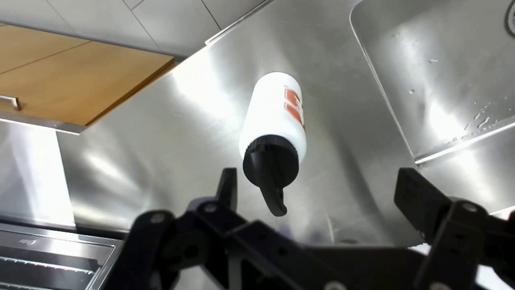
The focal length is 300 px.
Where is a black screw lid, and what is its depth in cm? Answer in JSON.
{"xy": [270, 158], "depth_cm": 32.6}
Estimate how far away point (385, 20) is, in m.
0.717
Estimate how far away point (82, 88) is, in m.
0.908
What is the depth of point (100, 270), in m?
0.748
